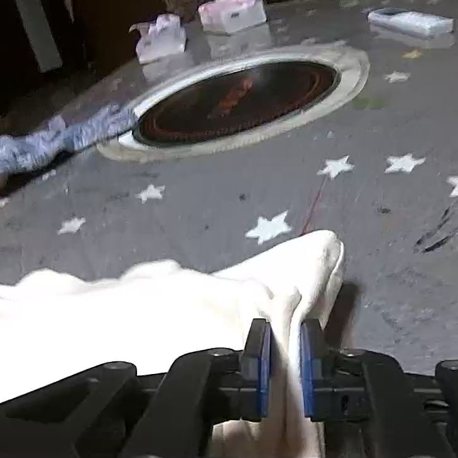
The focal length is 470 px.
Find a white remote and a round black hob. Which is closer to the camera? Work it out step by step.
White remote: at (414, 23), depth ≈ 55.6 cm
Round black hob: at (221, 106), depth ≈ 49.9 cm
Comparison: 49.9 < 55.6
Answer: round black hob
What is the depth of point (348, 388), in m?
0.092
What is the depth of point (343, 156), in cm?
33.2
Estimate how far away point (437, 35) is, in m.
0.541
